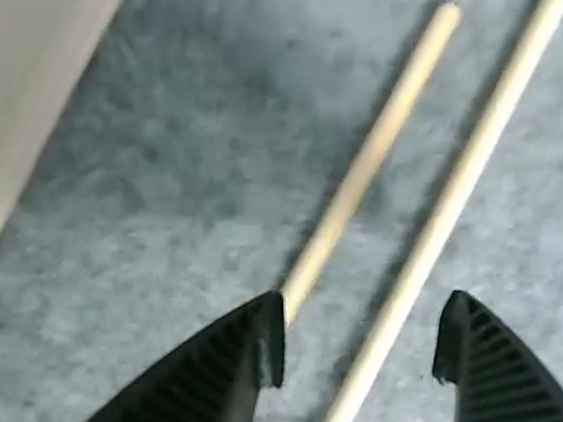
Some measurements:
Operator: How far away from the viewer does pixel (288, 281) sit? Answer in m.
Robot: Around 0.150 metres.
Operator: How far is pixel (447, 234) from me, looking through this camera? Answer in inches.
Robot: 5.9 inches, roughly.
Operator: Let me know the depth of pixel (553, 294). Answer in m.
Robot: 0.152 metres.
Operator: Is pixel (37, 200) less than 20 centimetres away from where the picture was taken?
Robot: yes
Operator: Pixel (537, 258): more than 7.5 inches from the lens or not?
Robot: no
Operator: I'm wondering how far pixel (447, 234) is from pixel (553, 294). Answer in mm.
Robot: roughly 33 millimetres
